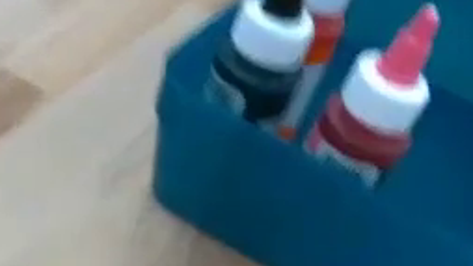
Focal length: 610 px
Q1. Work out how long the pink-capped bottle is. Use centimetres.
A1. 6.1

Q2. Would a 1 centimetre slot accommodate the pink-capped bottle widthwise?
A2. No.

Q3. Let me check the distance from the white cap at (384, 103) to the pink-capped bottle at (360, 138). Use centimetres.
A3. 1.5

